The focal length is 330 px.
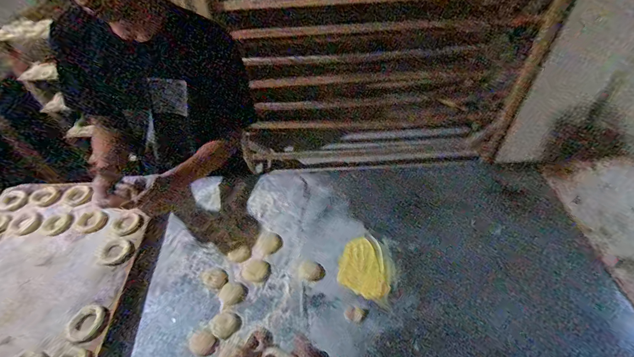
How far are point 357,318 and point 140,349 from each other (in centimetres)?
42.9

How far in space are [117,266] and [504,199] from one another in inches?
36.05

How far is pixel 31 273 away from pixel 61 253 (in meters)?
0.069

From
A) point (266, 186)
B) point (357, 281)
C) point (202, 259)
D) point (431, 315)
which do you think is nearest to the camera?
point (431, 315)

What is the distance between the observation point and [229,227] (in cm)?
81.0

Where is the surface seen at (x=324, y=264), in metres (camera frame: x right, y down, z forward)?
(0.016, 0.190, 0.724)

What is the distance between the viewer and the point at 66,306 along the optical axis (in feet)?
2.240

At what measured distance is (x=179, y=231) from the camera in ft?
2.670

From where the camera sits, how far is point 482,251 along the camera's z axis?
70.2 cm

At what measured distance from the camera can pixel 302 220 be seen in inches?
31.85

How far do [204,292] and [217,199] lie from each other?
253 mm

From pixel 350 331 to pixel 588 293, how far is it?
453 millimetres

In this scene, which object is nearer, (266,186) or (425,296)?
(425,296)

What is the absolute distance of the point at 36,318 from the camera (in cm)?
67.4

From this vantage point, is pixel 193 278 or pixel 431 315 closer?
pixel 431 315

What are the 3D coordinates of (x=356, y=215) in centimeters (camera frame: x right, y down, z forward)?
(9.9, 9.2, 80.9)

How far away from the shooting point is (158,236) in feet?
2.593

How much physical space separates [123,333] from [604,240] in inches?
40.56

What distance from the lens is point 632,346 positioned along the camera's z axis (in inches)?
21.06

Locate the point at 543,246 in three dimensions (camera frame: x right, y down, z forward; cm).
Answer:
(48.4, 14.4, 69.5)

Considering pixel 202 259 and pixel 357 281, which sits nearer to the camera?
pixel 357 281

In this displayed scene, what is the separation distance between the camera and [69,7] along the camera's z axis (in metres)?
0.576

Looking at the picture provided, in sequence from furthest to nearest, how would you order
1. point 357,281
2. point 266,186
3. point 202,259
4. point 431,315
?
point 266,186 > point 202,259 > point 357,281 > point 431,315
